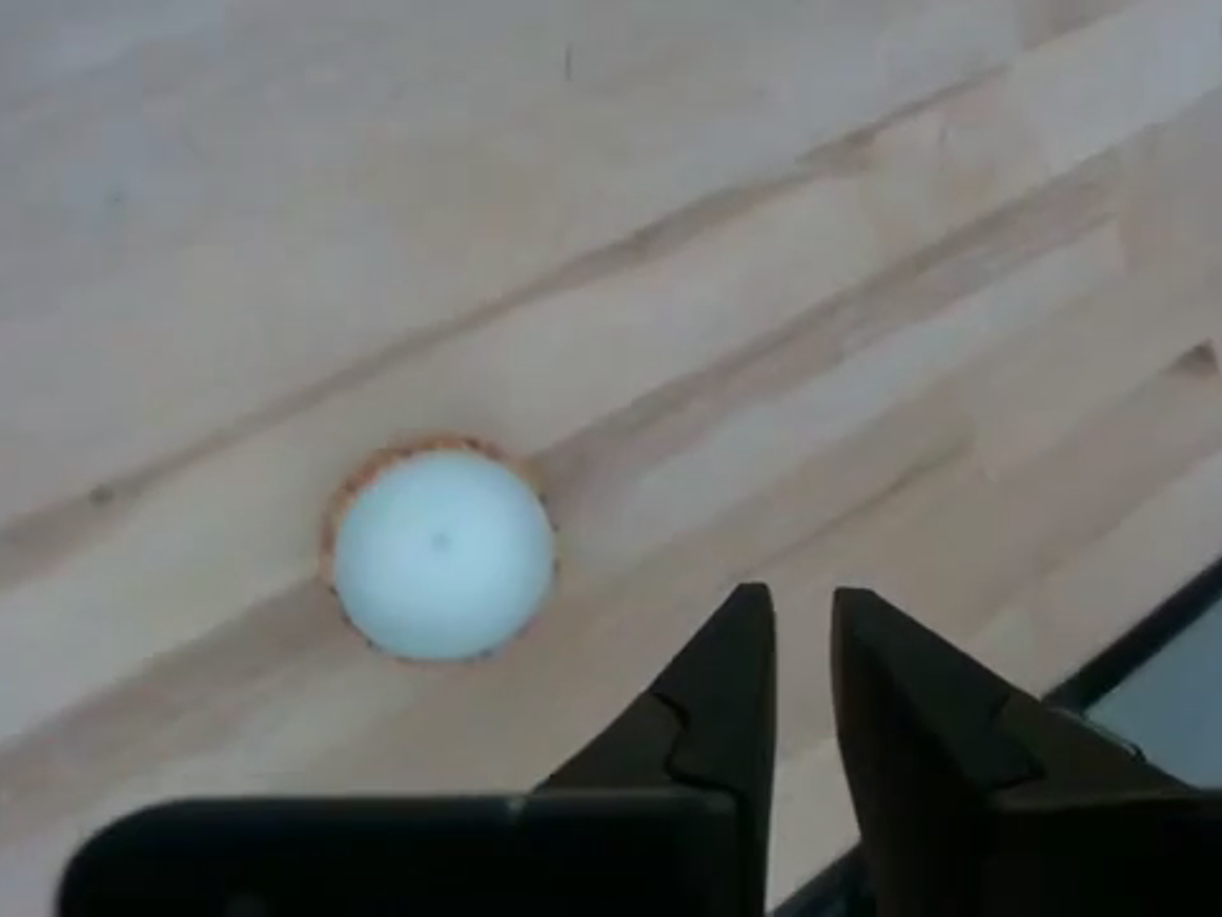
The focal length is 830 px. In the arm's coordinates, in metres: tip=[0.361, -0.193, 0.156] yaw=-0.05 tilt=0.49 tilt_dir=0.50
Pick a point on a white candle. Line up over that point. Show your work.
White candle: pixel (441, 554)
Where the gripper would land: (536, 481)
Offset right in the image: about -0.032 m
Offset up in the image: about -0.014 m
Image right, in the arm's axes = (cos(yaw), sin(yaw)) = (cos(-0.05), sin(-0.05)) = (0.999, -0.050)
Image up, in the arm's axes = (-sin(yaw), cos(yaw)) = (0.050, 0.999)
Move = offset right * image right + offset up * image up = -0.032 * (0.999, -0.050) + (-0.014) * (0.050, 0.999) = (-0.033, -0.012) m
Target = tip + move = (0.361, -0.193) + (-0.033, -0.012) = (0.328, -0.205) m
Distance to move = sqrt((-0.033)^2 + (-0.012)^2) = 0.035 m
Lined up already (within 0.02 m)? 0.035 >= 0.02, so no
